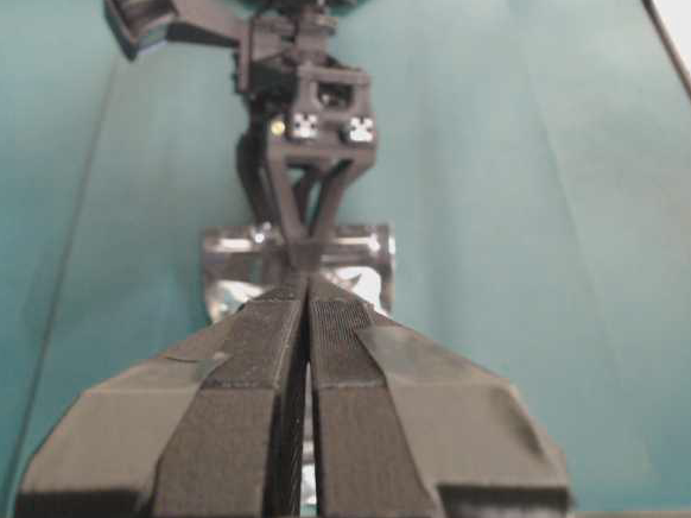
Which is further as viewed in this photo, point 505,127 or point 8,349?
point 505,127

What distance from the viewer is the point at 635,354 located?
444mm

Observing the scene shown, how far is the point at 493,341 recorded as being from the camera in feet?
1.431

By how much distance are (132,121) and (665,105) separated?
0.415 metres

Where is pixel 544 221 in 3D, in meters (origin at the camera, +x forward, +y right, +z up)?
(0.503, 0.131, 0.025)

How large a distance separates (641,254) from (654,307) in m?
0.042

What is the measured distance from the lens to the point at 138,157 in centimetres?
53.1

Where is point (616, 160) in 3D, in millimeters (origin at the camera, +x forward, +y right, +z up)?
(554, 197, 71)

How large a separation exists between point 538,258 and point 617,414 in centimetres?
11.1

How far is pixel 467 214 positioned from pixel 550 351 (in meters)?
0.110

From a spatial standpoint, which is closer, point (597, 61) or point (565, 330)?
point (565, 330)

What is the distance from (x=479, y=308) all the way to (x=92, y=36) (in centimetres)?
40.9

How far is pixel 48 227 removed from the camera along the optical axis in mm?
491

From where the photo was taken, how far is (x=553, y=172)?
1.757 ft

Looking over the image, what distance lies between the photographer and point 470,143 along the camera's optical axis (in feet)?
1.807

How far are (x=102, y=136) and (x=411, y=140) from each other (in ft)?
0.741

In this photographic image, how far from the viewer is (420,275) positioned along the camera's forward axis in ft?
1.520

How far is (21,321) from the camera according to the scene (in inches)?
17.43

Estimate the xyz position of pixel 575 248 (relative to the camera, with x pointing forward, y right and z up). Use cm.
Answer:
(49.1, 14.8, 0.7)

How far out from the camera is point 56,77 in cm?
59.5
